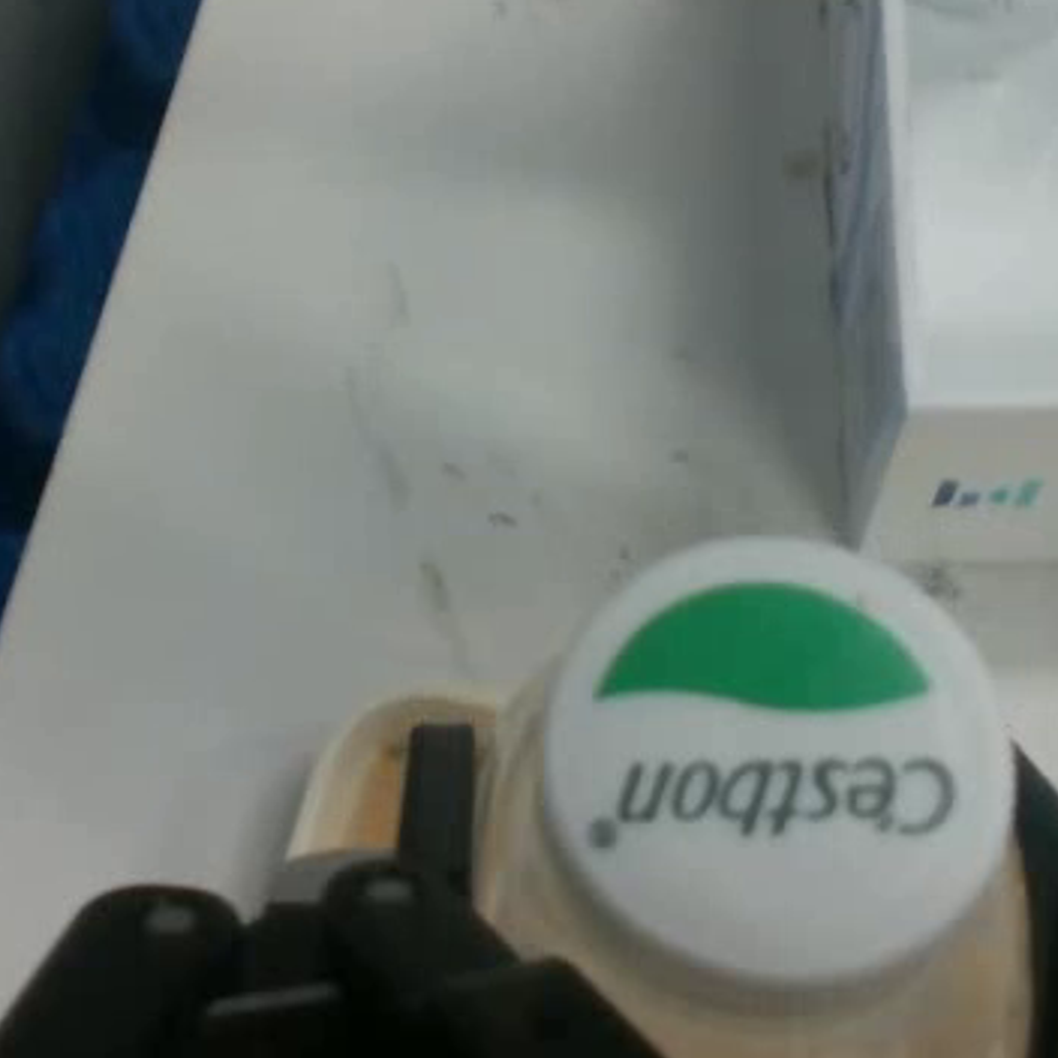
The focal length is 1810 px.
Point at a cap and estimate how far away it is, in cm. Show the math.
Location: (776, 758)
Edges: (542, 764), (1011, 764)
Span in the image = 1011 - 542 = 469 px
Real span ~ 3.7 cm
Distance = focal length * real span / span in the image = 1810 * 3.7 / 469 = 14.3 cm
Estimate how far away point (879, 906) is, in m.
0.139
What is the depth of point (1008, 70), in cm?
39.6
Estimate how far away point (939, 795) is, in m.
0.144
